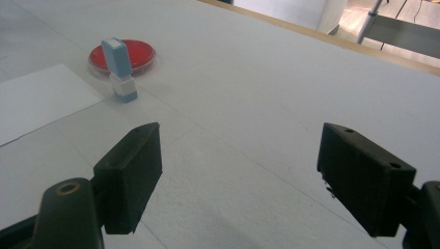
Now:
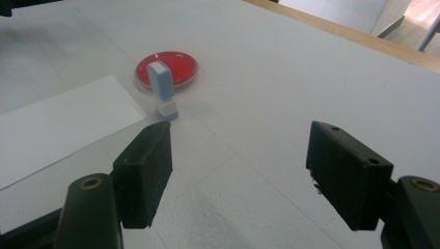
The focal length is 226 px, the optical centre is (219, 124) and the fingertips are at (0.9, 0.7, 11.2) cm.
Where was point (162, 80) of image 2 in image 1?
[119, 55]
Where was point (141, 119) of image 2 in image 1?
[98, 102]
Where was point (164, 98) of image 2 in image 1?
[121, 75]
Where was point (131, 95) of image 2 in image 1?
[85, 81]
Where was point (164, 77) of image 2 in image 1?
[120, 52]
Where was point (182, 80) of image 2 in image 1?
[139, 64]
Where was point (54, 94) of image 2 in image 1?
out of view
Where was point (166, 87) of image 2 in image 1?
[123, 64]
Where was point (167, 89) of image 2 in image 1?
[124, 66]
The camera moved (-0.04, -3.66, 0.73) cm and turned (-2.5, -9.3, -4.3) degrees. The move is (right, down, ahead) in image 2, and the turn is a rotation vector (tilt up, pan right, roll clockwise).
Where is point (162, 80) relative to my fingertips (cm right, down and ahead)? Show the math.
Same point in image 1: (119, 55)
Lens distortion: small
With the camera's turn undone = (119, 55) rotated by (2.5, 9.3, 4.3) degrees = (165, 42)
Disparity in y = 42 - 80 = -38 px
Pixels from centre = 42 - 124 = -82 px
Depth = (focal length * move down - pixels from centre * move ahead) / disparity = (226 * (-3.66) - (-82) * 0.73) / (-38) = (-827.16 - (-59.86)) / (-38) = -767.3 / (-38) = 20.2 cm
Right of the camera = (x - centre x) * depth / focal length = (162 - 219) * 20.2 / 226 = -5.1 cm
Down from the camera = (y - centre y) * depth / focal length = (80 - 124) * 20.2 / 226 = -3.9 cm
From the fingertips = (right, down, depth) - fingertips = (-5.1, -3.9, 20.2) - (0.9, 0.7, 11.2) = (-6.0, -4.6, 9.0) cm
Would the fingertips close on that exact spot? no
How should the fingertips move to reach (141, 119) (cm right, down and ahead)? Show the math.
Same point in image 1: (98, 102)
Lens distortion: small
With the camera's turn undone = (98, 102) rotated by (2.5, 9.3, 4.3) degrees = (143, 87)
Disparity in y = 87 - 119 = -32 px
Pixels from centre = 87 - 124 = -37 px
Depth = (focal length * move down - pixels from centre * move ahead) / disparity = (226 * (-3.66) - (-37) * 0.73) / (-32) = (-827.16 - (-27.01)) / (-32) = -800.15 / (-32) = 25.0 cm
Right of the camera = (x - centre x) * depth / focal length = (141 - 219) * 25.0 / 226 = -8.6 cm
Down from the camera = (y - centre y) * depth / focal length = (119 - 124) * 25.0 / 226 = -0.6 cm
From the fingertips = (right, down, depth) - fingertips = (-8.6, -0.6, 25.0) - (0.9, 0.7, 11.2) = (-9.5, -1.3, 13.8) cm
Would the fingertips close on that exact spot? no
